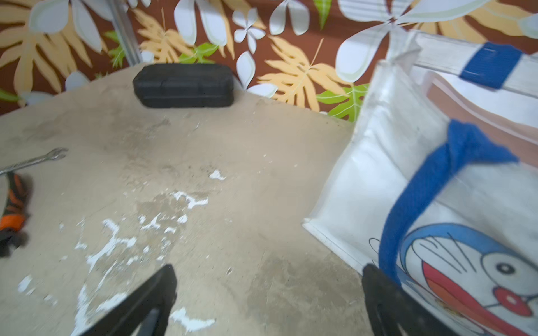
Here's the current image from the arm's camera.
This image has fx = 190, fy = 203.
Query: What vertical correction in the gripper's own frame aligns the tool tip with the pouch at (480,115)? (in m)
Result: Move the gripper 0.041 meters up.
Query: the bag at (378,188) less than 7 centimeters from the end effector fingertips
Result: Nope.
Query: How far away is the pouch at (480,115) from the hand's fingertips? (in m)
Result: 0.294 meters.
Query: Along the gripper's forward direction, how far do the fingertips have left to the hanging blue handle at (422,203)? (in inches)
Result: 1.6 inches.
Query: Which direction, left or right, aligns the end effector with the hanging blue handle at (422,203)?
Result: I'm going with right.
